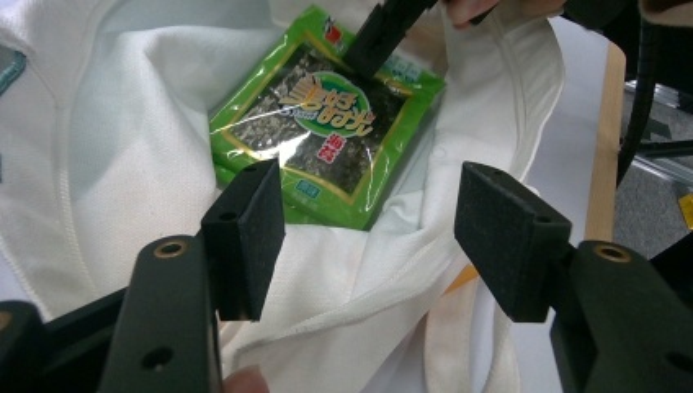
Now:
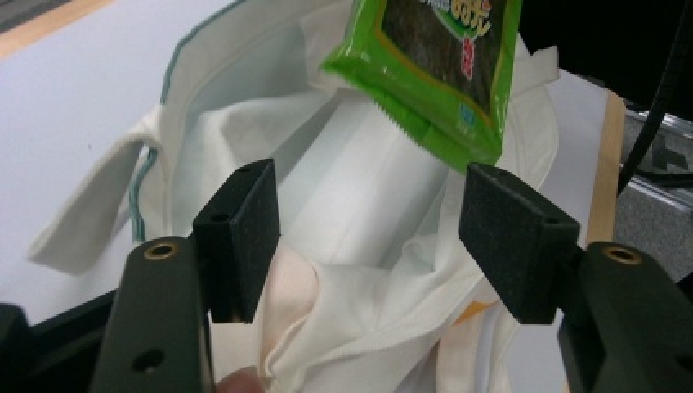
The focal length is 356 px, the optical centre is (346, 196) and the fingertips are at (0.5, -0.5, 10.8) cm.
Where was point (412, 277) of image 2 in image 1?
[395, 237]
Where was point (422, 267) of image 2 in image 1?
[406, 226]
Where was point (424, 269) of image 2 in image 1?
[408, 228]
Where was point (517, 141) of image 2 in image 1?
[514, 81]
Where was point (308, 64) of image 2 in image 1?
[271, 2]
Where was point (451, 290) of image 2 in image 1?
[441, 248]
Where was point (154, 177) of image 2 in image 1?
[34, 99]
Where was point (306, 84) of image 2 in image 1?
[268, 19]
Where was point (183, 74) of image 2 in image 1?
out of view
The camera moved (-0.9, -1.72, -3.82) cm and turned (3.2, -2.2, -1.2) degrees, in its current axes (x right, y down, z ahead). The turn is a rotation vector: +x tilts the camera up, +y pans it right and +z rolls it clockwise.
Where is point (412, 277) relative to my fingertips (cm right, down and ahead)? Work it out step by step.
Match in image 1: (395, 237)
Lens distortion: small
Corrected for the turn = (395, 237) rotated by (-3.2, 2.2, 1.2) degrees = (408, 259)
Shift in y = 259 − 277 = -18 px
Pixels from centre = 259 − 196 = 63 px
Depth = (focal length × move down − pixels from centre × move ahead) / shift = (356 × (-1.72) − 63 × (-3.82)) / (-18) = (-612.32 − (-240.66)) / (-18) = -371.66 / (-18) = 20.6 cm
Right of the camera = (x − centre x) × depth / focal length = (412 − 346) × 20.6 / 356 = 3.8 cm
Down from the camera = (y − centre y) × depth / focal length = (277 − 196) × 20.6 / 356 = 4.7 cm
Offset = (right, down, depth) − fingertips = (3.8, 4.7, 20.6) − (0.5, -0.5, 10.8) = (3.3, 5.2, 9.8) cm
Is that point where the fingertips would close? no
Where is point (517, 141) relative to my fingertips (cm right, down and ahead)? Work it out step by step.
Match in image 1: (514, 81)
Lens distortion: small
Corrected for the turn = (514, 81) rotated by (-3.2, 2.2, 1.2) degrees = (530, 104)
Shift in y = 104 − 141 = -37 px
Pixels from centre = 104 − 196 = -92 px
Depth = (focal length × move down − pixels from centre × move ahead) / shift = (356 × (-1.72) − (-92) × (-3.82)) / (-37) = (-612.32 − 351.44) / (-37) = -963.76 / (-37) = 26.0 cm
Right of the camera = (x − centre x) × depth / focal length = (517 − 346) × 26.0 / 356 = 12.5 cm
Down from the camera = (y − centre y) × depth / focal length = (141 − 196) × 26.0 / 356 = -4.0 cm
Offset = (right, down, depth) − fingertips = (12.5, -4.0, 26.0) − (0.5, -0.5, 10.8) = (12.0, -3.5, 15.2) cm
Is that point where the fingertips would close? no
